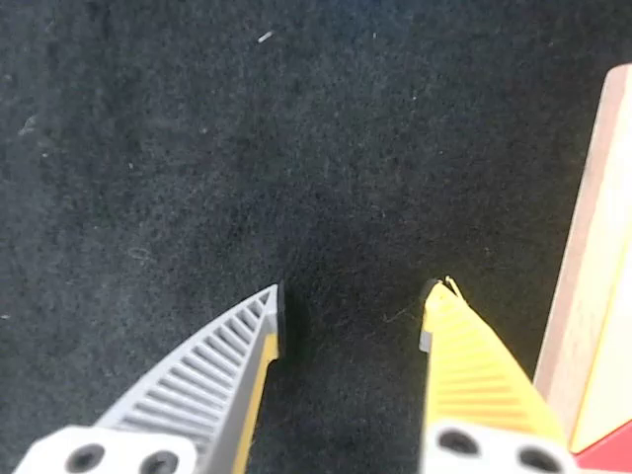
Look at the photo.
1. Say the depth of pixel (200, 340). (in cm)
10.5
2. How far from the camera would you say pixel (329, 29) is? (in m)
0.130
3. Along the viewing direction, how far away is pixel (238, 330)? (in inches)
4.4
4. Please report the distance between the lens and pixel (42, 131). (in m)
0.130
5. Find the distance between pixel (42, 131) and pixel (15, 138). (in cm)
0.8
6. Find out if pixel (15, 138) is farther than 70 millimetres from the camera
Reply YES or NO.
YES.
